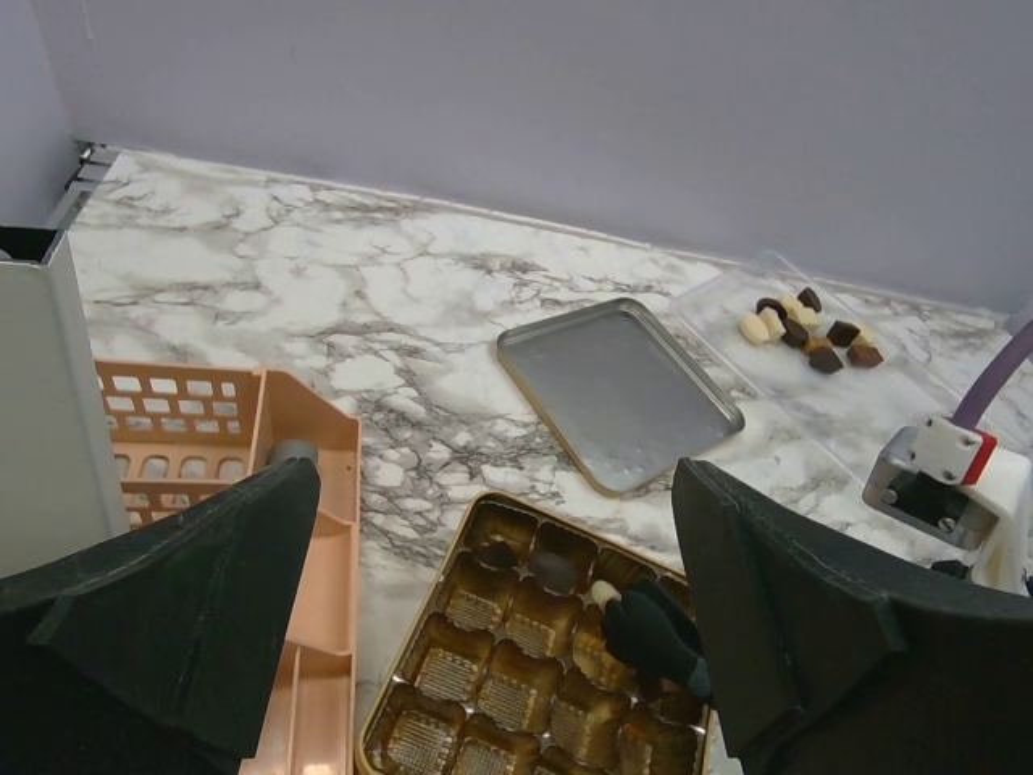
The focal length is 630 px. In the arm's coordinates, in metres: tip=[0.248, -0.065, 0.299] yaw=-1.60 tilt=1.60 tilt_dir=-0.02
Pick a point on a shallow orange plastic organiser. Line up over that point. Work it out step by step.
Shallow orange plastic organiser: pixel (196, 428)
Where the gripper would land: (384, 741)
Offset right in the image ≈ -0.153 m
Offset up in the image ≈ 0.183 m
Image right, in the arm's axes = (cos(yaw), sin(yaw)) = (cos(-1.60), sin(-1.60)) = (-0.029, -1.000)
Image up, in the arm's axes = (-sin(yaw), cos(yaw)) = (1.000, -0.029)
Move = offset right * image right + offset up * image up = -0.153 * (-0.029, -1.000) + 0.183 * (1.000, -0.029) = (0.187, 0.148) m
Goal = tip + move = (0.248, -0.065) + (0.187, 0.148) = (0.435, 0.083) m
Length of the move = sqrt(0.187^2 + 0.148^2) = 0.238 m
Lined up to begin with (within 0.02 m)? 0.238 >= 0.02, so no
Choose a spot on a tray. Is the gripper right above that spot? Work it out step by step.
Tray: pixel (625, 399)
Where the gripper would land: (384, 741)
Offset right in the image ≈ 0.179 m
Offset up in the image ≈ 0.297 m
Image right, in the arm's axes = (cos(yaw), sin(yaw)) = (cos(-1.60), sin(-1.60)) = (-0.029, -1.000)
Image up, in the arm's axes = (-sin(yaw), cos(yaw)) = (1.000, -0.029)
Move = offset right * image right + offset up * image up = 0.179 * (-0.029, -1.000) + 0.297 * (1.000, -0.029) = (0.292, -0.188) m
Goal = tip + move = (0.248, -0.065) + (0.292, -0.188) = (0.540, -0.253) m
Length of the move = sqrt(0.292^2 + (-0.188)^2) = 0.347 m
Lined up (within 0.02 m)? 0.347 >= 0.02, so no
